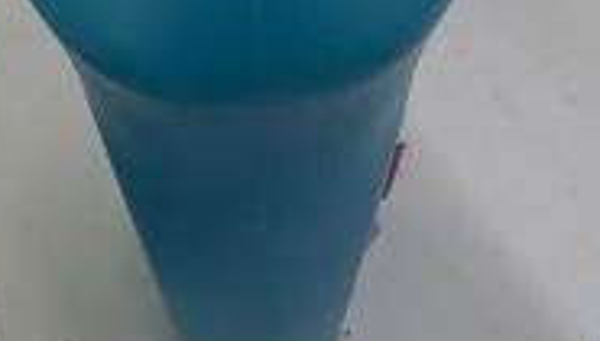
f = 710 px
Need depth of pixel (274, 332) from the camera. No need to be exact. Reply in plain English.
129 millimetres from the camera.
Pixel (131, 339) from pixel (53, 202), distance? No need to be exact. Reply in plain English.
Straight line: 54 millimetres.
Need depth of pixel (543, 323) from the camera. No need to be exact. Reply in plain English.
I'd estimate 216 millimetres.
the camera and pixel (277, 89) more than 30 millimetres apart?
yes
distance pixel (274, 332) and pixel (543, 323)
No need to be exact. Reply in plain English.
Roughly 117 millimetres.
